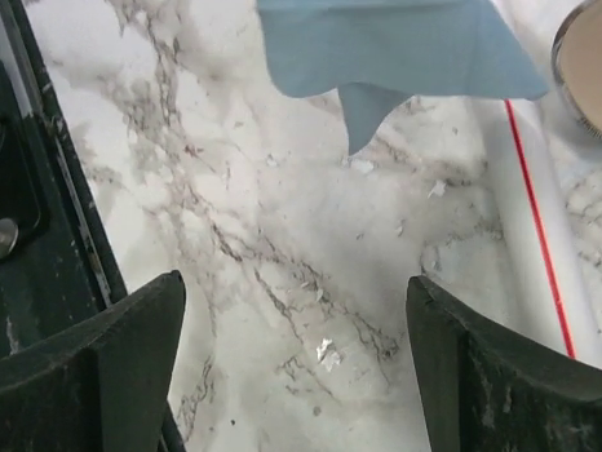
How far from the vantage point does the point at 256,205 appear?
0.281 meters

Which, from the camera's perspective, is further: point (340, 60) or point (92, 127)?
point (92, 127)

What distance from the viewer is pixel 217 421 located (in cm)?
25.0

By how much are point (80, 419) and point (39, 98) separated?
37.7cm

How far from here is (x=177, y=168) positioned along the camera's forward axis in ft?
1.030

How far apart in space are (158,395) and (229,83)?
9.15 inches

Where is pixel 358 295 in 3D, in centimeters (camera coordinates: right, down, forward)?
(2.7, 3.3, 24.1)

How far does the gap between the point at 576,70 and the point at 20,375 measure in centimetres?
21.1

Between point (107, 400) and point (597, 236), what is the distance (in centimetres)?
19.6

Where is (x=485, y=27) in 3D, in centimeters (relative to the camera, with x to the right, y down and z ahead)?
(5.1, -5.5, 13.8)

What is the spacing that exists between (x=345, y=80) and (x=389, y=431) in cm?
14.9

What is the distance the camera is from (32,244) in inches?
13.56

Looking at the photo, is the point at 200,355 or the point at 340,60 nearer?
the point at 340,60

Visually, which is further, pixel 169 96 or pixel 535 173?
pixel 169 96

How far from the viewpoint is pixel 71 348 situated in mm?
93

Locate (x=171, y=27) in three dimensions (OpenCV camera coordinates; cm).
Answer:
(-9.2, -14.1, 36.0)

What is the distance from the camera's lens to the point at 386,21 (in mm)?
139

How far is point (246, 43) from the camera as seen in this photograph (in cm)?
32.4

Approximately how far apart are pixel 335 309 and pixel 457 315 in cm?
13.9

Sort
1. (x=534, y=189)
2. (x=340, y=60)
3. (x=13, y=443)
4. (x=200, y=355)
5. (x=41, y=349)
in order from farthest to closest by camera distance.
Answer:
(x=200, y=355)
(x=534, y=189)
(x=340, y=60)
(x=41, y=349)
(x=13, y=443)

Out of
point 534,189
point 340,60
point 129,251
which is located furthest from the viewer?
point 129,251

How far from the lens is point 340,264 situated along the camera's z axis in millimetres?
250

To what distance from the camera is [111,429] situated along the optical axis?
3.91 inches
